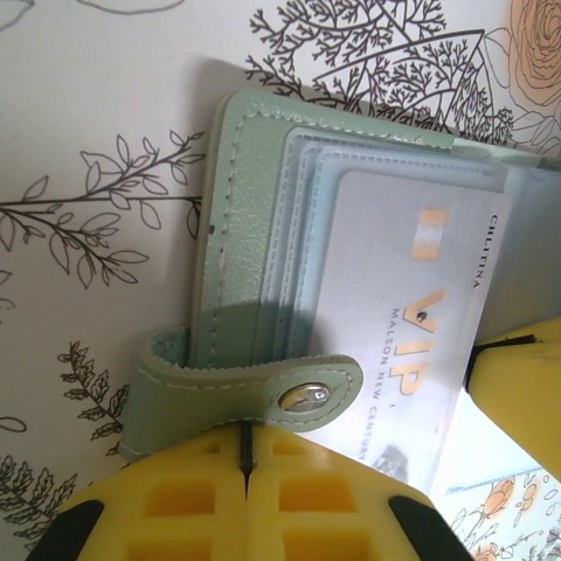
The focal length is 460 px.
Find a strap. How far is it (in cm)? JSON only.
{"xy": [177, 402], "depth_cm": 7.5}
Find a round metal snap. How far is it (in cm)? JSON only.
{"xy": [306, 397], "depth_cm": 8.4}
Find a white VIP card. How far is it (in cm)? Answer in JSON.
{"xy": [413, 242], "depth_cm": 9.5}
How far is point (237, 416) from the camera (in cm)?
8.1
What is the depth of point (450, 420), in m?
0.122
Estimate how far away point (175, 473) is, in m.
0.071
